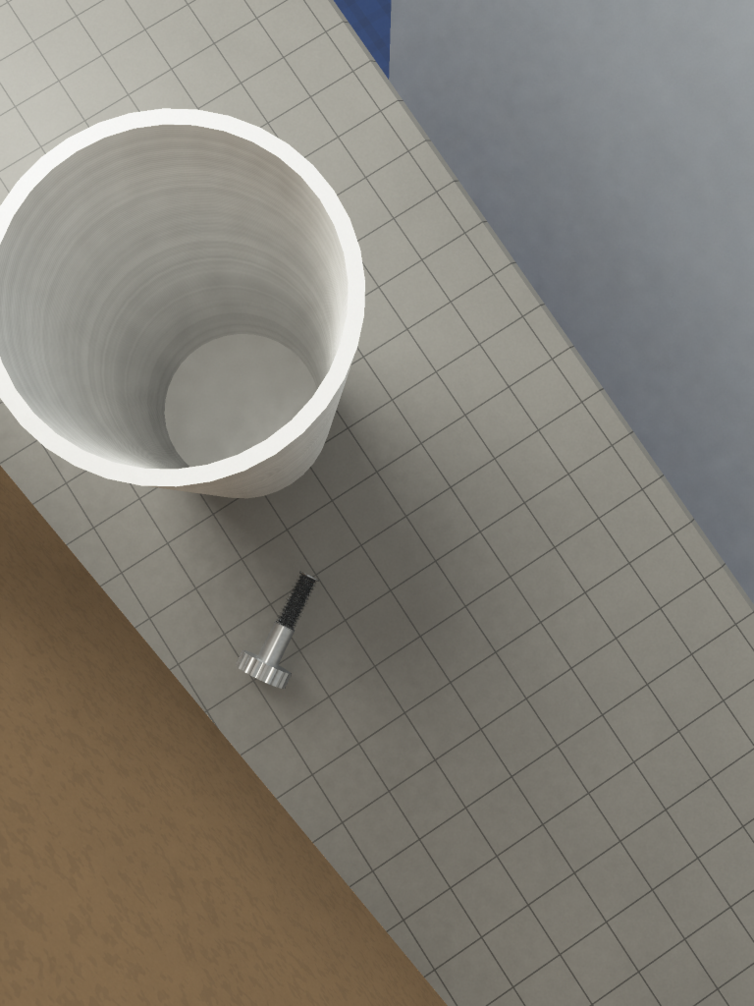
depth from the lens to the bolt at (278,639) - 24.3 centimeters.
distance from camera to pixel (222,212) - 19.8 centimeters.
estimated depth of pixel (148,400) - 24.4 centimeters.
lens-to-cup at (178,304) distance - 23.3 centimeters.
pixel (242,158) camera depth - 17.6 centimeters.
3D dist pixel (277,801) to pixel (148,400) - 11.0 centimeters.
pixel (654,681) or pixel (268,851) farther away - Pixel (654,681).
